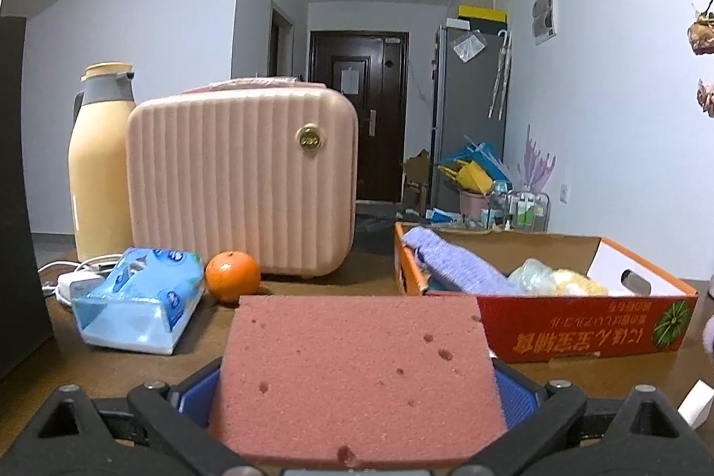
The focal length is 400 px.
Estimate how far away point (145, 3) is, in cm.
220.5
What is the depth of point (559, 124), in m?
1.811
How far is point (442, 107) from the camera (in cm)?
281.1
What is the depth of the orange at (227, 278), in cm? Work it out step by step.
Physical size: about 6.6 cm
Edges: (207, 289), (258, 262)
Size in the image = sqrt((258 - 207)^2 + (289 - 262)^2) = 58 px
Depth = focal length * physical size / size in the image = 400 * 6.6 / 58 = 45.5 cm
